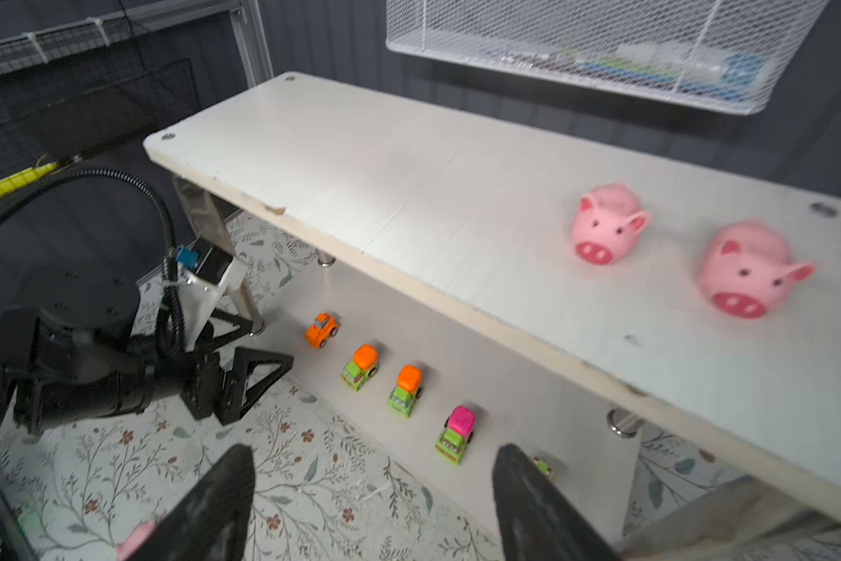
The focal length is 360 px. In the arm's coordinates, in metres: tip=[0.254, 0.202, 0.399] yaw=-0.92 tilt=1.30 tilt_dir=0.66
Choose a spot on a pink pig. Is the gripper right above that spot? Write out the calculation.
Pink pig: pixel (746, 278)
Spot straight below the gripper: (377, 511)
Error right in the picture ≈ 0.166 m
Error up in the picture ≈ 0.072 m
Picture right, in the arm's axes = (cos(yaw), sin(yaw)) = (cos(-0.92), sin(-0.92)) = (0.606, -0.796)
Picture up, in the arm's axes = (-sin(yaw), cos(yaw)) = (0.796, 0.606)
Move = error right * picture right + error up * picture up = 0.166 * (0.606, -0.796) + 0.072 * (0.796, 0.606) = (0.158, -0.089) m
Goal = tip + move = (0.254, 0.202) + (0.158, -0.089) = (0.412, 0.113) m
Distance to move = sqrt(0.158^2 + (-0.089)^2) = 0.181 m
Lined up (within 0.02 m)? 0.181 >= 0.02, so no
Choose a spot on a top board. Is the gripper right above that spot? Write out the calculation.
Top board: pixel (436, 196)
Spot straight below the gripper: (377, 511)
Error right in the picture ≈ 0.045 m
Error up in the picture ≈ 0.172 m
Picture right, in the arm's axes = (cos(yaw), sin(yaw)) = (cos(-0.92), sin(-0.92)) = (0.606, -0.796)
Picture up, in the arm's axes = (-sin(yaw), cos(yaw)) = (0.796, 0.606)
Move = error right * picture right + error up * picture up = 0.045 * (0.606, -0.796) + 0.172 * (0.796, 0.606) = (0.164, 0.068) m
Goal = tip + move = (0.254, 0.202) + (0.164, 0.068) = (0.418, 0.270) m
Distance to move = sqrt(0.164^2 + 0.068^2) = 0.178 m
Lined up (within 0.02 m)? 0.178 >= 0.02, so no
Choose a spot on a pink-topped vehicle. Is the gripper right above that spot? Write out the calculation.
Pink-topped vehicle: pixel (457, 434)
Spot straight below the gripper: (377, 511)
Error right in the picture ≈ 0.079 m
Error up in the picture ≈ 0.127 m
Picture right, in the arm's axes = (cos(yaw), sin(yaw)) = (cos(-0.92), sin(-0.92)) = (0.606, -0.796)
Picture up, in the arm's axes = (-sin(yaw), cos(yaw)) = (0.796, 0.606)
Move = error right * picture right + error up * picture up = 0.079 * (0.606, -0.796) + 0.127 * (0.796, 0.606) = (0.149, 0.014) m
Goal = tip + move = (0.254, 0.202) + (0.149, 0.014) = (0.403, 0.216) m
Distance to move = sqrt(0.149^2 + 0.014^2) = 0.150 m
Lined up (within 0.02 m)? 0.150 >= 0.02, so no
